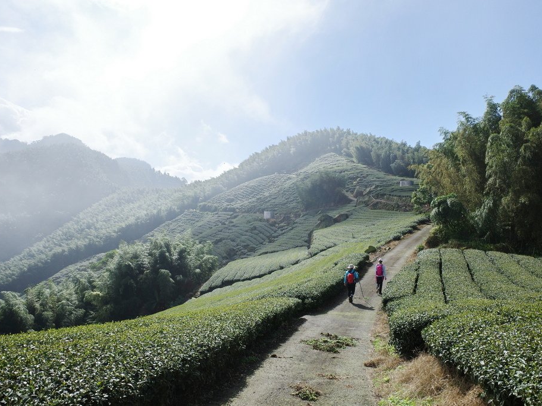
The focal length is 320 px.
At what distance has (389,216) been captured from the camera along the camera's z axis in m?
70.9

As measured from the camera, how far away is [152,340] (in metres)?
8.03

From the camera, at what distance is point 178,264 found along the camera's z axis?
57.0 metres

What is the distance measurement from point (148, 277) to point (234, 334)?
4614 centimetres

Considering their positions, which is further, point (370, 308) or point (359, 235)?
point (359, 235)

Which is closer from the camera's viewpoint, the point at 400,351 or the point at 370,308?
the point at 400,351

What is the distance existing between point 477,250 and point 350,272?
1470 centimetres

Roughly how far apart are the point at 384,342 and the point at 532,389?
8466 mm

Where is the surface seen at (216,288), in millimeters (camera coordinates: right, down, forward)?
(-8874, 13894, 50867)

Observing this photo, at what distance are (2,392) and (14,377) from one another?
2.14 ft

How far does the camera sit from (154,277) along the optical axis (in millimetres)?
52067

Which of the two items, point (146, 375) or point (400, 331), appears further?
point (400, 331)

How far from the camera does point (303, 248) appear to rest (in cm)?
6770

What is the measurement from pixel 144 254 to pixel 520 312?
53.9 meters

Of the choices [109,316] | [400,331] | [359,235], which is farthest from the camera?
[359,235]

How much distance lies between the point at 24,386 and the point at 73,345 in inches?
109

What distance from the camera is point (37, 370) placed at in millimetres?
5741

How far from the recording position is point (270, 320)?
12872 mm

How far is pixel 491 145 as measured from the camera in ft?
84.6

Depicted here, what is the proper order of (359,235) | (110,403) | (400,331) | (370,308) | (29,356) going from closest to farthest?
(110,403) → (29,356) → (400,331) → (370,308) → (359,235)

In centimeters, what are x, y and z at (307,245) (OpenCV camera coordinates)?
(823, 963, 7059)

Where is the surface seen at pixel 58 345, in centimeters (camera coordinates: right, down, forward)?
(-518, 348, 762)

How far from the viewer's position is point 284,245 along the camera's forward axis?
74.2 metres
